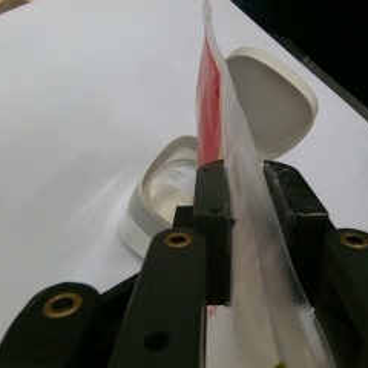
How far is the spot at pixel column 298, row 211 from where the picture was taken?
80 millimeters.
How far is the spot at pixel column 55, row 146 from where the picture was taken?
324 millimeters.
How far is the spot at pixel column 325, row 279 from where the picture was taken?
74 millimeters.
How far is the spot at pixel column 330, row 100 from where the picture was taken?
457 millimeters.
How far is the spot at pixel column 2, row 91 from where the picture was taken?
331 millimeters.
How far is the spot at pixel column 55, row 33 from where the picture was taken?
375 millimeters.
